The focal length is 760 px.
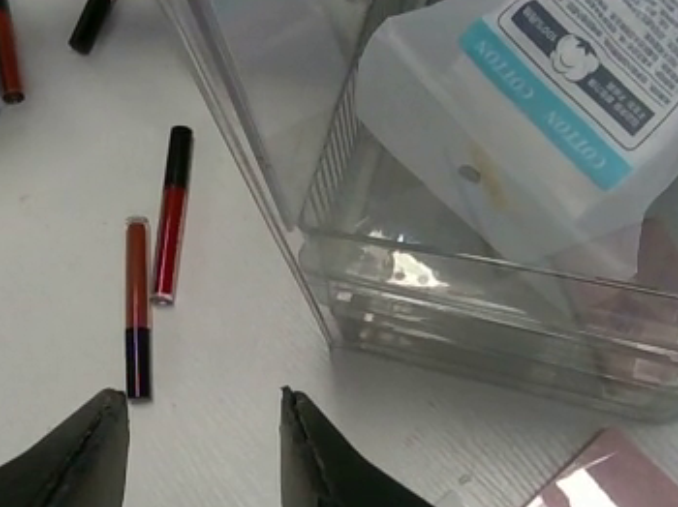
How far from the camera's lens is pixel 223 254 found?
0.420m

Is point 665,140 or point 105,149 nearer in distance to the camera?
point 665,140

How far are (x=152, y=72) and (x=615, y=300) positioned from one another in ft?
1.041

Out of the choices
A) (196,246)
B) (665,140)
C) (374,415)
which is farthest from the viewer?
(196,246)

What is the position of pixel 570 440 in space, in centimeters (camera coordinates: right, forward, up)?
(10.9, 37.0, -8.9)

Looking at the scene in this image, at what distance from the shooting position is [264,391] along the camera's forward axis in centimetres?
39.1

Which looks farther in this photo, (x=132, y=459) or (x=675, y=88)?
(x=132, y=459)

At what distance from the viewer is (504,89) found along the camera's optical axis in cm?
23.9

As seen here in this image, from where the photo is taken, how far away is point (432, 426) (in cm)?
37.7

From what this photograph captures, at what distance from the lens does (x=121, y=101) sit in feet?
1.518

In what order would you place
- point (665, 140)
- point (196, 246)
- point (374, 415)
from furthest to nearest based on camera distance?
1. point (196, 246)
2. point (374, 415)
3. point (665, 140)

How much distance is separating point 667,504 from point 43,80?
42.2cm

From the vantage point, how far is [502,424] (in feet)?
1.231

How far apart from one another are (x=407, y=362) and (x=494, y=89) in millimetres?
184

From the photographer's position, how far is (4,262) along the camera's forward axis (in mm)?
432

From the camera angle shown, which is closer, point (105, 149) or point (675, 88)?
point (675, 88)

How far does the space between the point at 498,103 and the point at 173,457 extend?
0.246 meters

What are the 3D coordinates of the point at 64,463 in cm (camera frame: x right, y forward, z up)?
(-3.7, 9.7, -2.8)

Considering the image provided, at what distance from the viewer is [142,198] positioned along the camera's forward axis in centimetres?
43.7

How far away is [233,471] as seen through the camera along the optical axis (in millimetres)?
377

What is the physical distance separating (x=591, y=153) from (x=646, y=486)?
19.4cm

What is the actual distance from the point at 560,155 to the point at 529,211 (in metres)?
0.020

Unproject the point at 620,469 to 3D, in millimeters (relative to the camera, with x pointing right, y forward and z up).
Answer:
(129, 360, -100)
